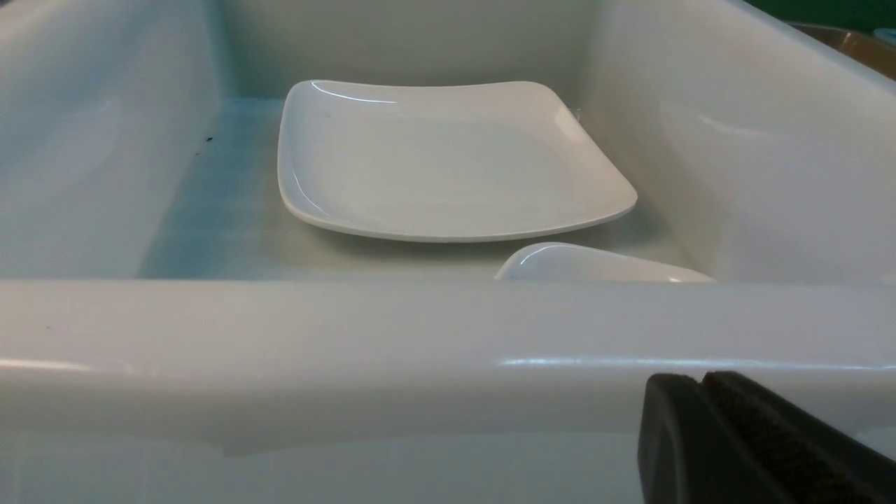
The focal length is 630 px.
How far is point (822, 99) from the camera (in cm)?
30.8
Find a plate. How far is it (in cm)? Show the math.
Pixel: (440, 162)
Edge pixels: (277, 160), (612, 163)
Apparent span = √((612 − 277)² + (163 − 160)²) = 335 px
Actual span ≈ 26.0 cm
Depth = focal length × actual span ÷ apparent span = 630 × 26.0 ÷ 335 = 48.9 cm
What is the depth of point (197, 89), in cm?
48.5
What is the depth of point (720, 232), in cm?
38.5
